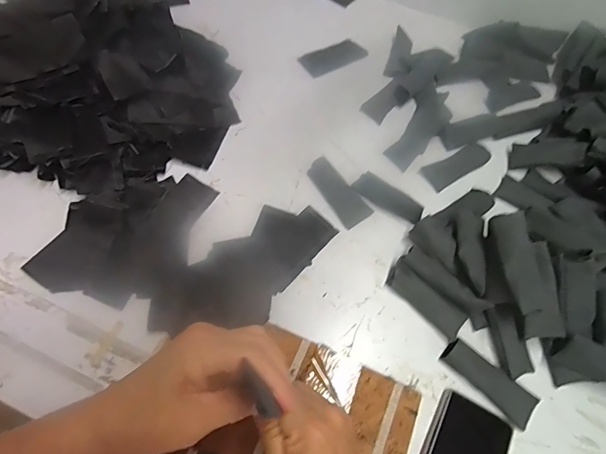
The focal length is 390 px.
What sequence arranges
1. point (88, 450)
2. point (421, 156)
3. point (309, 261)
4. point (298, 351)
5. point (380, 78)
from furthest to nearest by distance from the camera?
point (380, 78), point (421, 156), point (309, 261), point (298, 351), point (88, 450)

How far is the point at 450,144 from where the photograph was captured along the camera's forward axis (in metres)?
0.590

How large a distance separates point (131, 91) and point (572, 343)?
60.9 cm

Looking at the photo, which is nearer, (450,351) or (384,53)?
(450,351)

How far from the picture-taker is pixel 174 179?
1.729 ft

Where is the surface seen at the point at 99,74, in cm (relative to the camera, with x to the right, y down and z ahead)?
(-26.5, -19.9, 50.4)

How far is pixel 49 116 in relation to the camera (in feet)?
1.573

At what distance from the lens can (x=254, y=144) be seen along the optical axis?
1.880 feet

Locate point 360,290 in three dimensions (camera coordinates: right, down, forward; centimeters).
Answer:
(7.1, 7.7, 47.5)

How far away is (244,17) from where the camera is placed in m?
0.728

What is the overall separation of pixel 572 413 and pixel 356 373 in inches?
9.55

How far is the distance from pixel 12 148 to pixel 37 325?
22.1 centimetres

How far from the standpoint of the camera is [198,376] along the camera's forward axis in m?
0.218

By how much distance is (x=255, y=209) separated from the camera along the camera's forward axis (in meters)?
0.517

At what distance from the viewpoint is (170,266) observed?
46.0 centimetres

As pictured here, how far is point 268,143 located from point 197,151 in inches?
4.11

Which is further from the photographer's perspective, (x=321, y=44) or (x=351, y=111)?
(x=321, y=44)

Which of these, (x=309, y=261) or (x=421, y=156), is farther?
(x=421, y=156)

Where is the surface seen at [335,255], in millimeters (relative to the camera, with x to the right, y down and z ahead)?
(42, 36, 494)

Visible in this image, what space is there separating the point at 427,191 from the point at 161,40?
0.436 m

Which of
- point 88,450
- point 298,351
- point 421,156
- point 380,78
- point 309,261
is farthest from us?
point 380,78

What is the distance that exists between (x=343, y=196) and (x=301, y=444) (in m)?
0.339

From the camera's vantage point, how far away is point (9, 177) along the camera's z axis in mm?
513
